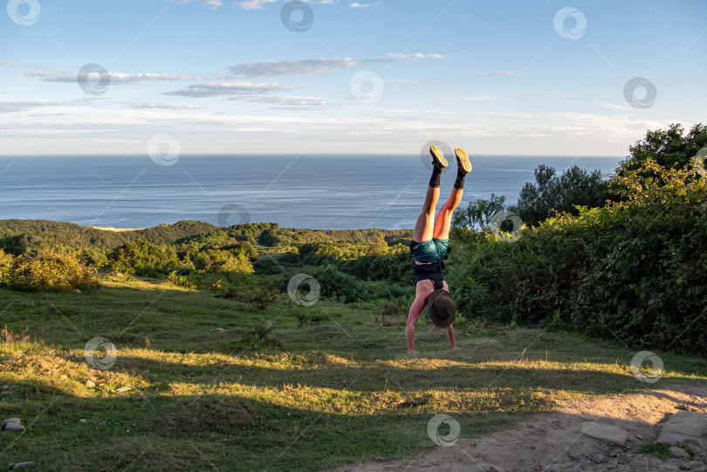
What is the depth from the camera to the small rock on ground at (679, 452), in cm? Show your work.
Edge pixels: (668, 448), (690, 456)
Physical size parallel to the image plane ~ 26.0 cm
Size in the image = sqrt((690 - 668)**2 + (456 - 448)**2) = 23 px
Focal length ~ 470 px
Depth = focal length * physical size / size in the image = 470 * 26.0 / 23 = 531.3 cm
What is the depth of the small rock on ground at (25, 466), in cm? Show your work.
Edge pixels: (12, 466), (36, 463)
Physical size parallel to the image plane ~ 23.6 cm
Size in the image = sqrt((36 - 12)**2 + (466 - 463)**2) = 24 px
Depth = focal length * physical size / size in the image = 470 * 23.6 / 24 = 462.2 cm
